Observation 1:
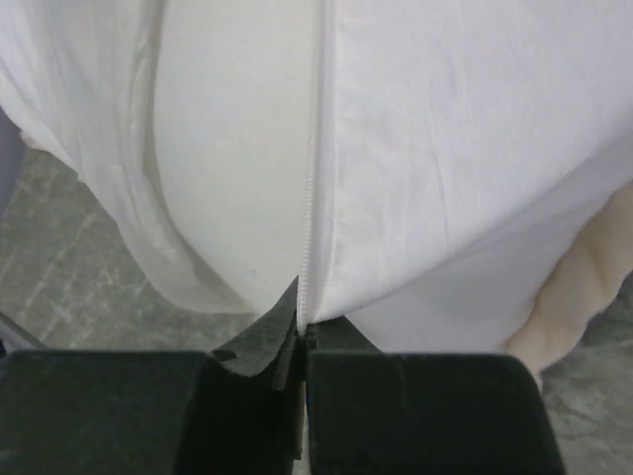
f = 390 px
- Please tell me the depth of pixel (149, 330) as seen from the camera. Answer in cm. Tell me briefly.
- I'd estimate 43.7 centimetres.
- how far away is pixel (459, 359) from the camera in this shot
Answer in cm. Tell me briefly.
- About 3.4 centimetres.
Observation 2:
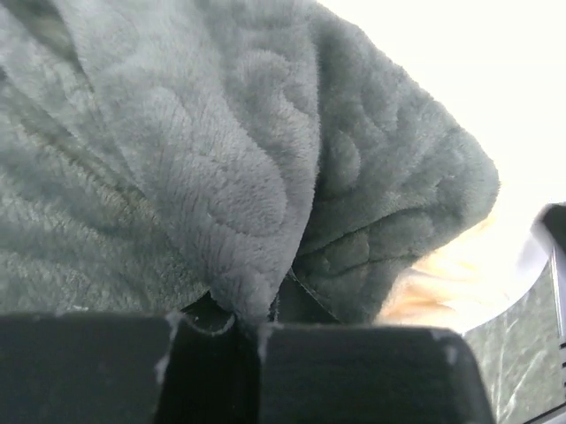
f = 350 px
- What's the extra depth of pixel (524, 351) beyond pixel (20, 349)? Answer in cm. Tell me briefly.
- Roughly 44.8 centimetres farther from the camera.
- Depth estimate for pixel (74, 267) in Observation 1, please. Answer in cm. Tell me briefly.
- Roughly 50.4 centimetres from the viewpoint.
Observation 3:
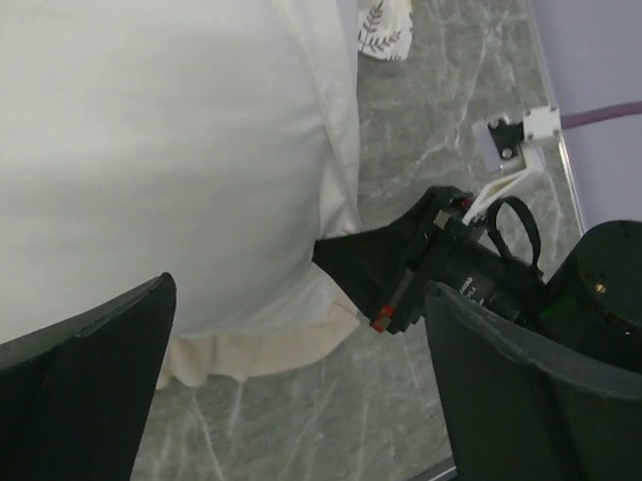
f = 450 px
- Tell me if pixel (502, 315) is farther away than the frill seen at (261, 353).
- no
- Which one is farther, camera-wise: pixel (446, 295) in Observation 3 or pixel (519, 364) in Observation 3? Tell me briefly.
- It would be pixel (446, 295) in Observation 3.
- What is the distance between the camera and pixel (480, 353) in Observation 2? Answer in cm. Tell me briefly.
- About 44.7 centimetres from the camera.
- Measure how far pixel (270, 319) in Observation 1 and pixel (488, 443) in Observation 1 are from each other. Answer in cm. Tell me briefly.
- My estimate is 7.4 centimetres.
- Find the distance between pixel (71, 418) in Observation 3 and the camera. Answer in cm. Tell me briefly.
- About 8.8 centimetres.
